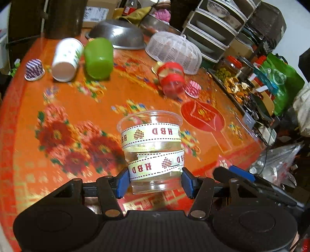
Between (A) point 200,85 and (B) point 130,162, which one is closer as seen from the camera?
(B) point 130,162

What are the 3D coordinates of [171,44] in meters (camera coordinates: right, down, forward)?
(0.054, -0.302, 0.401)

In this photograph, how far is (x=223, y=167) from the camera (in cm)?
16.2

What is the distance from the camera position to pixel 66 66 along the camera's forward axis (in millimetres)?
207

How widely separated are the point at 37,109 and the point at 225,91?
644 millimetres

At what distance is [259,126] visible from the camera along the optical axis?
0.487 metres

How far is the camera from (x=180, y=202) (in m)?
0.200

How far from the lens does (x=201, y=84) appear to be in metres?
0.487

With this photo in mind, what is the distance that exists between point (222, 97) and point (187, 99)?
0.219m

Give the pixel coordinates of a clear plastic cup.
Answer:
(152, 149)

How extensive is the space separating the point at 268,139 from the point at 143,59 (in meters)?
0.565

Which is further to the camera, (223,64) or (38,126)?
(223,64)

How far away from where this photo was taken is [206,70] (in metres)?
0.601

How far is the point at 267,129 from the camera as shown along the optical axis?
0.467 metres

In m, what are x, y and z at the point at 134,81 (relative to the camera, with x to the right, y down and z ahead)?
(-0.047, -0.132, 0.325)

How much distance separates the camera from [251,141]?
0.413 meters

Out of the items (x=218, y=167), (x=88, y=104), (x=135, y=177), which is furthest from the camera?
(x=88, y=104)

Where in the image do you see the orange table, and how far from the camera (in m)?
(78,108), 0.219 m

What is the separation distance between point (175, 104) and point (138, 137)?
0.752ft
